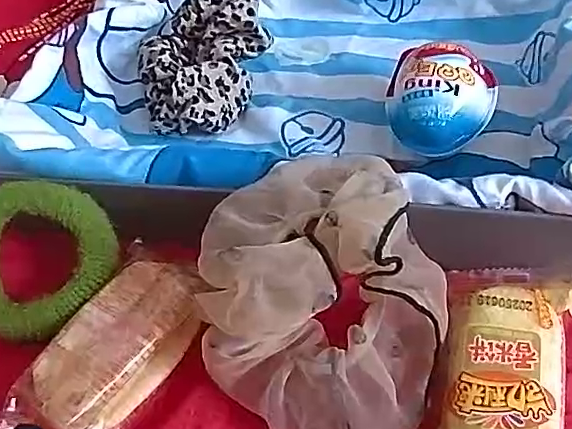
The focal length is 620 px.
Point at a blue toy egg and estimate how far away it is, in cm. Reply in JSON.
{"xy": [441, 97], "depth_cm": 26.6}
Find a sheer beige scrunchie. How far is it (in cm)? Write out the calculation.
Location: (265, 252)
Edge pixels: (199, 311), (446, 311)
Size in the image = 446 − 199 = 247 px
True size ≈ 8.2 cm
Depth = focal length × true size / size in the image = 620 × 8.2 / 247 = 20.6 cm
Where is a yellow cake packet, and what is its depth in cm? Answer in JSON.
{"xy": [500, 392], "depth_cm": 18.9}
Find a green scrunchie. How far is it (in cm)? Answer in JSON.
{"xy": [5, 311], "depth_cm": 24.6}
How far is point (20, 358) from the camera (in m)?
0.242
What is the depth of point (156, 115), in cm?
31.0
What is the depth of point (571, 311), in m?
0.235
